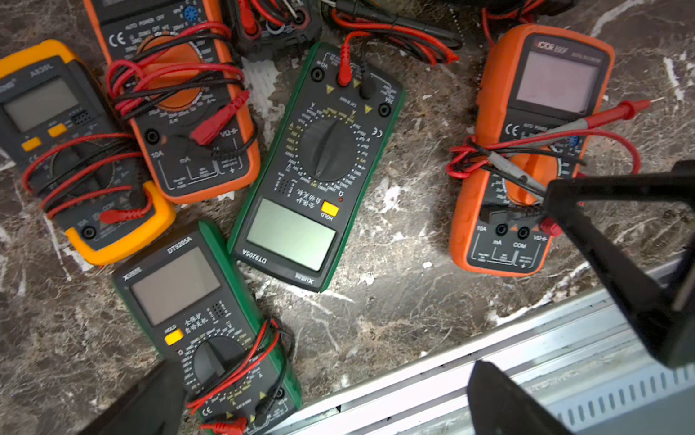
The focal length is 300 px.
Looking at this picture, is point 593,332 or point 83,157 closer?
point 83,157

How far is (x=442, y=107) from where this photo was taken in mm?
259

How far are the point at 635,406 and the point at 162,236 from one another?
48.3 centimetres

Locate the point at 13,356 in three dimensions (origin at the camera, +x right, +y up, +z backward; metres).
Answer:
(-0.293, -0.114, -0.245)

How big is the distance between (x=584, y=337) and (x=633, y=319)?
23.7 centimetres

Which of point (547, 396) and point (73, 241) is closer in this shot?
point (73, 241)

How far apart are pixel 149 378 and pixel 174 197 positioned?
0.502 ft

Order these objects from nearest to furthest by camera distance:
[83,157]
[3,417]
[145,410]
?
[145,410], [83,157], [3,417]

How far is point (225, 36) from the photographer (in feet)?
0.62

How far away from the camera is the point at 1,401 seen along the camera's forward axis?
0.25 metres

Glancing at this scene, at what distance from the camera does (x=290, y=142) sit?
221mm

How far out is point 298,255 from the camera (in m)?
0.24

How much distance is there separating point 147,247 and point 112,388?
5.61 inches

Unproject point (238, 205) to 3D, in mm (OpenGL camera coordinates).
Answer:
(-94, 10, -249)

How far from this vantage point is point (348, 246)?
26.9 cm

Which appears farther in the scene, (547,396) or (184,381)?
(547,396)

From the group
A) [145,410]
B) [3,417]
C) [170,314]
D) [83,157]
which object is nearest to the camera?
[145,410]

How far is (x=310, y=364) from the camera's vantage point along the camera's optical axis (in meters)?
0.28

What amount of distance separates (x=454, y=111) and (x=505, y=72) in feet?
0.16

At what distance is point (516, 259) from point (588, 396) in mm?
195

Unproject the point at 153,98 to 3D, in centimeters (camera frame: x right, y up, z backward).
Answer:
(-12.9, 7.4, -18.8)

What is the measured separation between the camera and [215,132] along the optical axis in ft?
0.63

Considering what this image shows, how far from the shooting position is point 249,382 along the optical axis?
0.794ft
